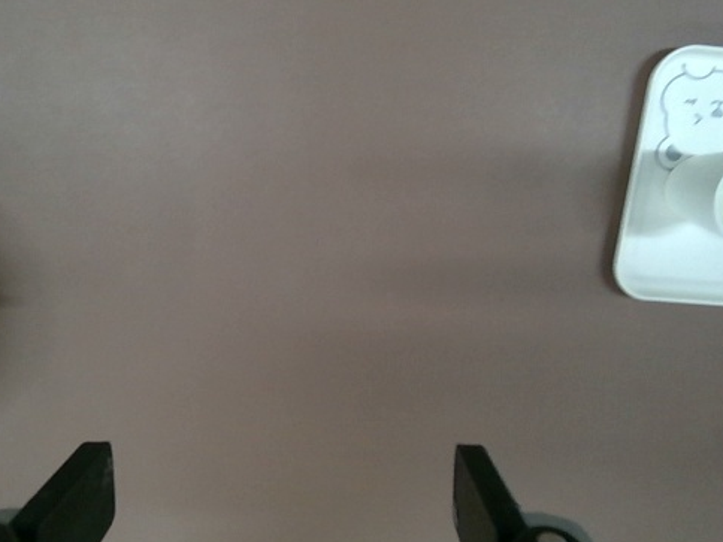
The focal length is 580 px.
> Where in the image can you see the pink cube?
pink cube not visible
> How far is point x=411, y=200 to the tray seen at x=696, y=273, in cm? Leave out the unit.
27.3
